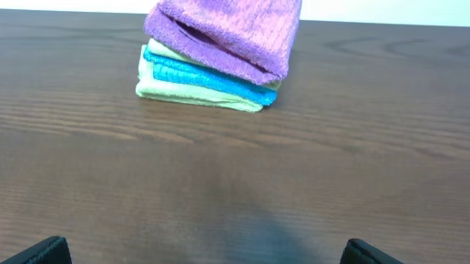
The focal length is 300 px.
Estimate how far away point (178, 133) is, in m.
0.33
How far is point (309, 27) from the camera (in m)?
0.53
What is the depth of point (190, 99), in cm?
36.1
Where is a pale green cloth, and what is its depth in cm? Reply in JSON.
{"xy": [152, 88], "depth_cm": 34.8}
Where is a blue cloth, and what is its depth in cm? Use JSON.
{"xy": [177, 71], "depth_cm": 33.6}
